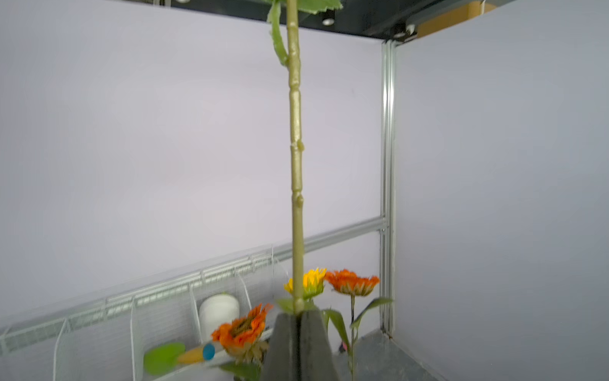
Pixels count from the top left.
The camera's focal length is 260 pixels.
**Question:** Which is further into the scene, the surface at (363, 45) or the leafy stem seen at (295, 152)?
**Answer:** surface at (363, 45)

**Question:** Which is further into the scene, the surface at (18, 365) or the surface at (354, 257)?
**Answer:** surface at (354, 257)

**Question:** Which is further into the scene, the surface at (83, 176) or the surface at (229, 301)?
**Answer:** surface at (229, 301)

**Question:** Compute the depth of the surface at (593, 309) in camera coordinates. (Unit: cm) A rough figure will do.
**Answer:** 53

